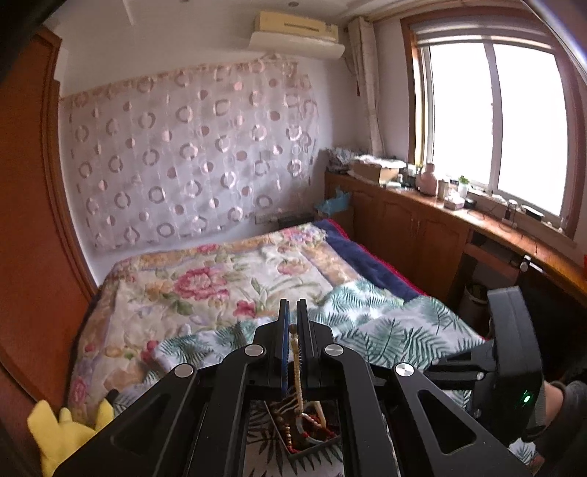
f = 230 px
If I'm looking through this camera, how far away is the point at 431,123?
A) 1.0 m B) 1.4 m
=> B
I'm trying to tell which is farther from the camera, the point at 333,204 or the point at 422,353.
A) the point at 422,353 B) the point at 333,204
=> B
What depth does the camera see the point at 370,167 at?
A) 2.4 m B) 1.6 m C) 0.8 m D) 1.1 m
=> B
How much distance separates the camera from the point at 167,107?
A) 2.6 m B) 1.3 m
=> B
Checking: how far is the point at 123,192 from my camera right now?
A) 0.8 m B) 1.4 m
=> B
Estimate depth: the point at 99,257.
A) 1.5 m B) 0.4 m C) 0.8 m D) 2.9 m
=> A
What's the distance between the point at 422,353 and the point at 167,107?
A) 4.0 m B) 0.5 m C) 1.1 m D) 2.1 m
=> D
